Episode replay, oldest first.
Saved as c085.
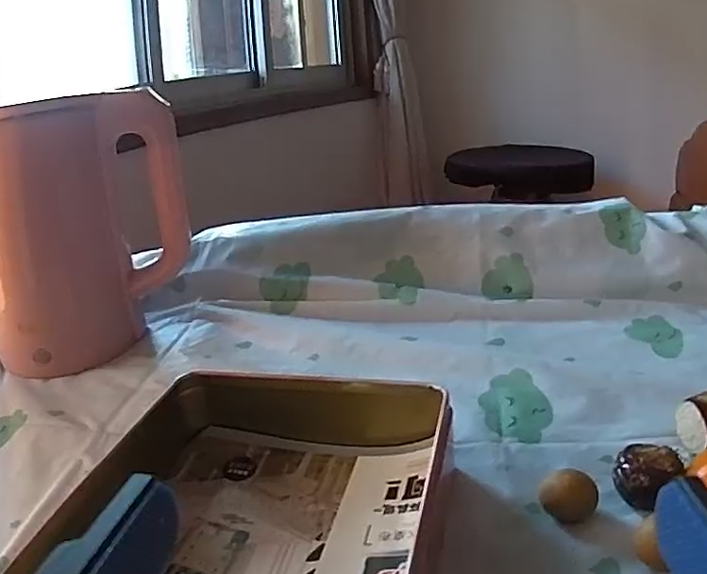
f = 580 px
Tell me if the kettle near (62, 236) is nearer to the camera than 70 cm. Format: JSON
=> {"result": true}
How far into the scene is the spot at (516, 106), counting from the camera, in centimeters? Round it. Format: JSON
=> {"result_cm": 245}
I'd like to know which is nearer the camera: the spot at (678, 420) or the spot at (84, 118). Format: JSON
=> {"result": "spot at (678, 420)"}
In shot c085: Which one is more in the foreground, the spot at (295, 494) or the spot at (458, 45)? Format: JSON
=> {"result": "spot at (295, 494)"}
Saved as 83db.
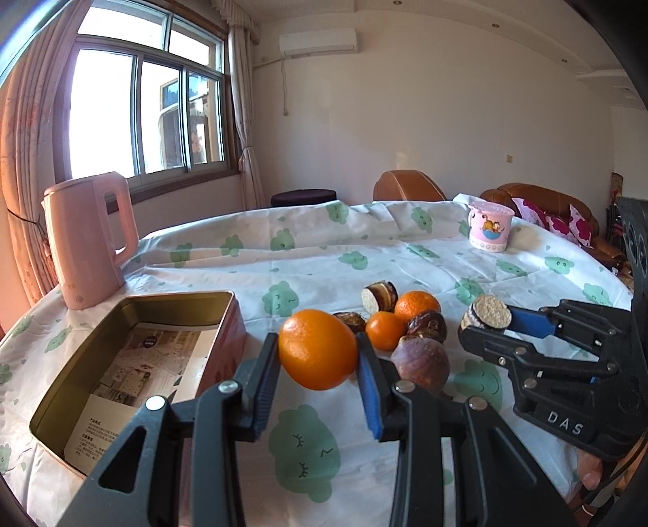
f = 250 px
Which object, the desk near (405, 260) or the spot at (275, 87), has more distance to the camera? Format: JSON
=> {"result": "spot at (275, 87)"}
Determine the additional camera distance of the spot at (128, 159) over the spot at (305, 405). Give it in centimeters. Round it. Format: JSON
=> {"result_cm": 85}
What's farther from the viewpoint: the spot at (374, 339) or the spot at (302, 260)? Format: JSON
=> {"result": "spot at (302, 260)"}
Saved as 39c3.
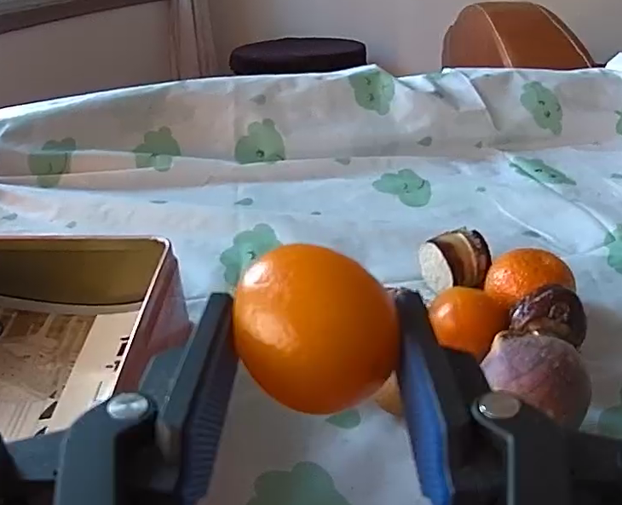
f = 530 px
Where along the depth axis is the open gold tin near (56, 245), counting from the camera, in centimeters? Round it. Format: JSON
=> {"result_cm": 25}
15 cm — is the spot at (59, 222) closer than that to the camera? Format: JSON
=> {"result": false}
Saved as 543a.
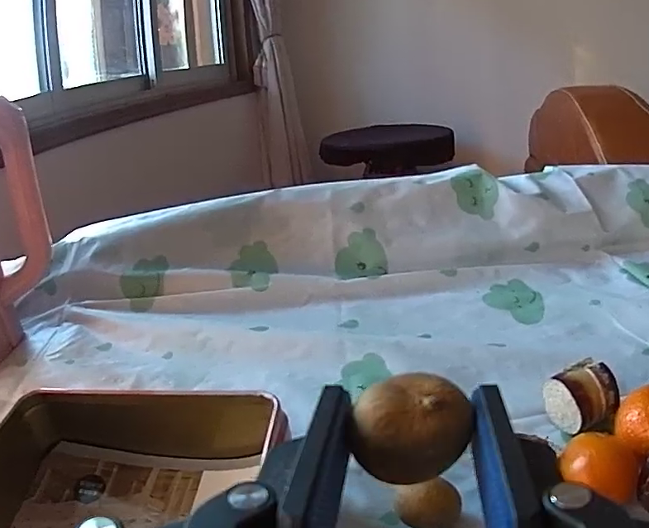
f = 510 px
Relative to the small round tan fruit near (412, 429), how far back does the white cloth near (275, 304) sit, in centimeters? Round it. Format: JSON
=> {"result_cm": 28}
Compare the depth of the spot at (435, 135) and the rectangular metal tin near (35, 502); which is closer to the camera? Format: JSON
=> {"result": "rectangular metal tin near (35, 502)"}
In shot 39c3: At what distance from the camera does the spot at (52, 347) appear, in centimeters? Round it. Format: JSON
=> {"result_cm": 24}
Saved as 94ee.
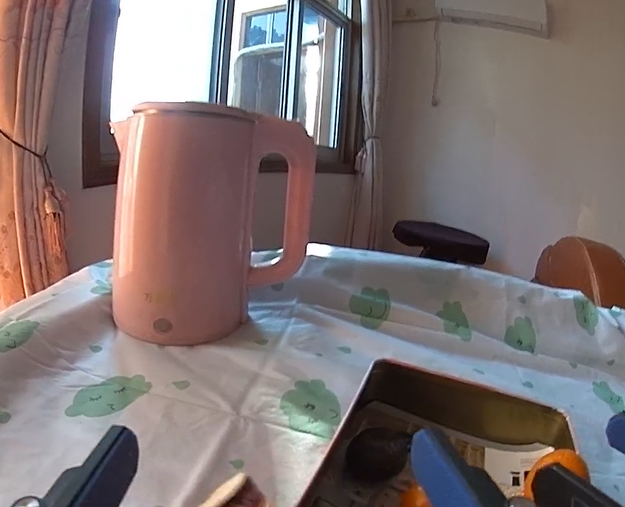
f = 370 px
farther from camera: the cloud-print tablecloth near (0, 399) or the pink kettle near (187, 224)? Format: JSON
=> {"result": "pink kettle"}
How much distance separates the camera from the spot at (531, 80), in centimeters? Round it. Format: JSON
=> {"result_cm": 201}
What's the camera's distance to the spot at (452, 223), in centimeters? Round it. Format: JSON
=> {"result_cm": 245}
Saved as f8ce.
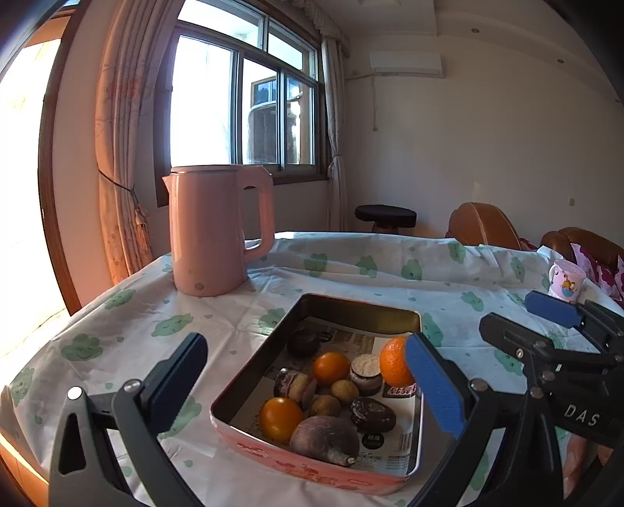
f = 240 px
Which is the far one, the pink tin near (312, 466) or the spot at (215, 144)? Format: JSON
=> {"result": "spot at (215, 144)"}
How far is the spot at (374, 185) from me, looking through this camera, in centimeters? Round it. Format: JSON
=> {"result_cm": 242}
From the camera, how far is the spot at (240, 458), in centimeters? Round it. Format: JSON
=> {"result_cm": 14}
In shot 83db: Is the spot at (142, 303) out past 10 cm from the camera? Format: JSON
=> {"result": true}
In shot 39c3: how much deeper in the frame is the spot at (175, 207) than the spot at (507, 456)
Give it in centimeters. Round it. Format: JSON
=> {"result_cm": 29}
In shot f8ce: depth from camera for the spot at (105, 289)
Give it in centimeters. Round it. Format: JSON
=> {"result_cm": 72}
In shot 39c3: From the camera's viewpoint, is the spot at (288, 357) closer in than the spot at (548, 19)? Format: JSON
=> {"result": true}
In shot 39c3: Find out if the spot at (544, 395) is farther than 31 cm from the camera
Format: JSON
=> {"result": false}
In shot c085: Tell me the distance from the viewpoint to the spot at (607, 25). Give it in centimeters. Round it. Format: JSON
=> {"result_cm": 215}
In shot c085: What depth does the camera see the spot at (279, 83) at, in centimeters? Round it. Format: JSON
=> {"result_cm": 196}
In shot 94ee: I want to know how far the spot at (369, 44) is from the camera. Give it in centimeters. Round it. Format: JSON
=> {"result_cm": 208}
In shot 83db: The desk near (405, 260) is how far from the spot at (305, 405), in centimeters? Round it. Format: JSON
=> {"result_cm": 28}
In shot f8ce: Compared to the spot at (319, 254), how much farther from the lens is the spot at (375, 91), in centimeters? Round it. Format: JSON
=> {"result_cm": 156}
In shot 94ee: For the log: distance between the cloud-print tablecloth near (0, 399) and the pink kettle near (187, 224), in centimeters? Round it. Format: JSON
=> {"result_cm": 21}
